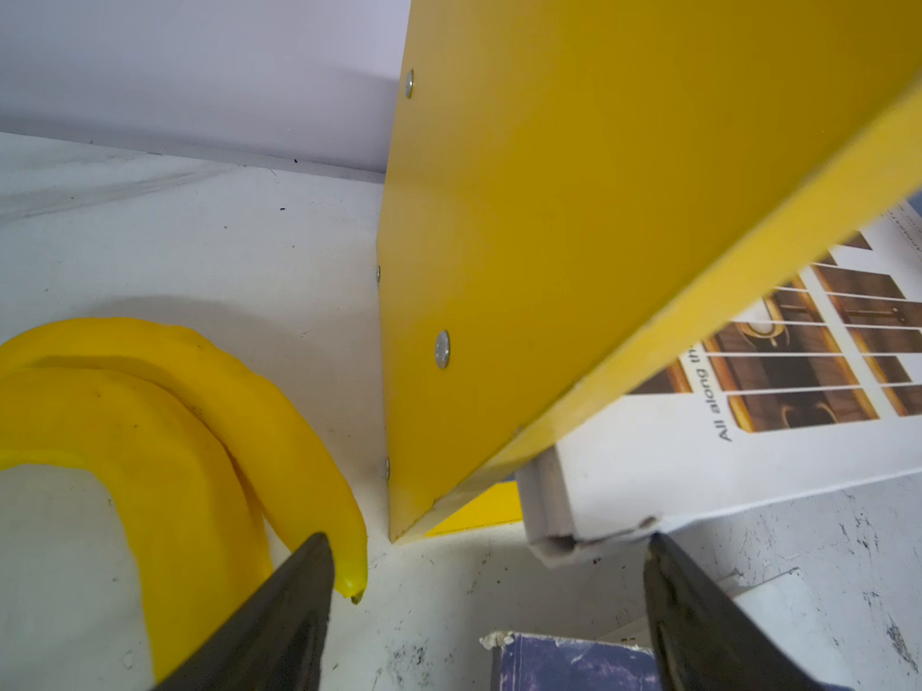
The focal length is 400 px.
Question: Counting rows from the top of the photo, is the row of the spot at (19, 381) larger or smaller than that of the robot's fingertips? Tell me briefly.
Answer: The row number is smaller for the spot at (19, 381).

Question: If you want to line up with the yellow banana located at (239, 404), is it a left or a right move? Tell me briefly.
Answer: From what I can see, left.

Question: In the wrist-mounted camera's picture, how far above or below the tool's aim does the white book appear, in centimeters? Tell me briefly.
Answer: That's 0.6 cm up, gripper frame.

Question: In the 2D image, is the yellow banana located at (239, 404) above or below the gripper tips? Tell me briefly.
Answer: The yellow banana located at (239, 404) appears above the gripper tips in the 2D image.

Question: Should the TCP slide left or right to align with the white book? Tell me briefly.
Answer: Should be right.

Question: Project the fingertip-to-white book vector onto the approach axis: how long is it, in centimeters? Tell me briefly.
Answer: 6.4 cm along the approach axis.

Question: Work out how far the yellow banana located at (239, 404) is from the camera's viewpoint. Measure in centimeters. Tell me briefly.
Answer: Close to 17.2 cm.

